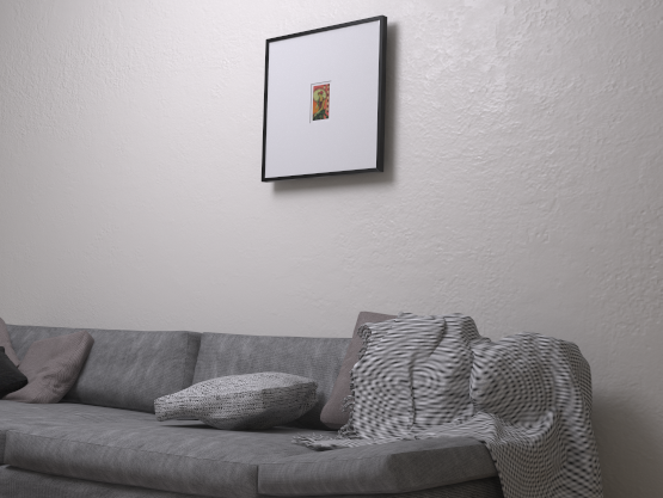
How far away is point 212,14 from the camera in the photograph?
453 cm

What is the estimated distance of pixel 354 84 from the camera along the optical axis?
3.93m

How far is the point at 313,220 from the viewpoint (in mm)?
4088

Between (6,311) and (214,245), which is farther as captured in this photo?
(6,311)

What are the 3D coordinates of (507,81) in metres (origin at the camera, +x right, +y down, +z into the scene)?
(0.59, -0.56, 3.60)

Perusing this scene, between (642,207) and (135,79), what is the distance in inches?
98.0

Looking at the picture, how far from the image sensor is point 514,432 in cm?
288

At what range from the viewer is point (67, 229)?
5.05 metres

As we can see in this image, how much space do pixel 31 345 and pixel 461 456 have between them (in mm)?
2475

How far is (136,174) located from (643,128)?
2352 millimetres

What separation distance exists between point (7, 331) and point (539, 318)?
7.96 ft

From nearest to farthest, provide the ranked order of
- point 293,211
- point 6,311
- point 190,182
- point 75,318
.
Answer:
point 293,211 < point 190,182 < point 75,318 < point 6,311

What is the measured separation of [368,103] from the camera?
12.7 ft

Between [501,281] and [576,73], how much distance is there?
2.35 feet

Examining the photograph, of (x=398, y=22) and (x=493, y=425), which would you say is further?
(x=398, y=22)

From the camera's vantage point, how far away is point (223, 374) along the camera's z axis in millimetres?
3820

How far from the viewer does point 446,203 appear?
12.2 feet

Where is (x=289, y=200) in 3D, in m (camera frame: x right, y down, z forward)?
(-0.17, -0.19, 4.17)

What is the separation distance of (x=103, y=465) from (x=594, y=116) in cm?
185

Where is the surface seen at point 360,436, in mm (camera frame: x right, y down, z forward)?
(82, 540, 3054)

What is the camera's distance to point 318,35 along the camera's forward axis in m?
4.05

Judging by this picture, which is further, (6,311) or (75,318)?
(6,311)

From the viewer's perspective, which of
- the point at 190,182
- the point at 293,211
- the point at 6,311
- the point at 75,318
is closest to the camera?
the point at 293,211
